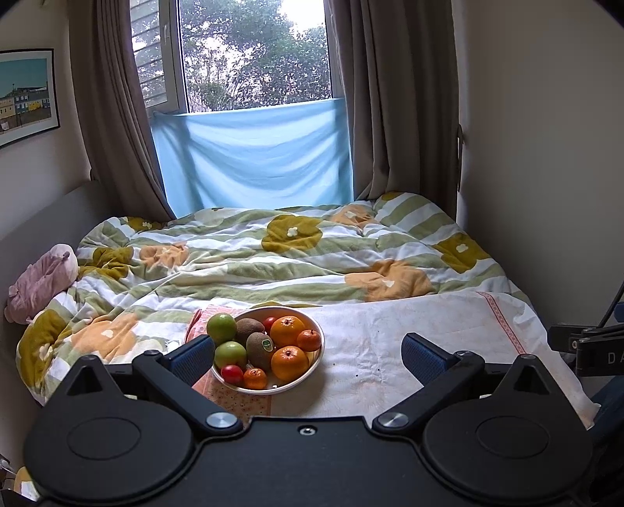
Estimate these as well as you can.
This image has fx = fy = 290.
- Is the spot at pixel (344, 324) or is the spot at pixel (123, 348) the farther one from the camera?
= spot at pixel (123, 348)
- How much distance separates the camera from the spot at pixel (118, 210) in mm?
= 1474
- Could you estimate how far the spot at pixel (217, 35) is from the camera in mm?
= 1180
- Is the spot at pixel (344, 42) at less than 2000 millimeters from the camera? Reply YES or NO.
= YES
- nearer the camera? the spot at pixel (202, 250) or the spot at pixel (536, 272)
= spot at pixel (536, 272)
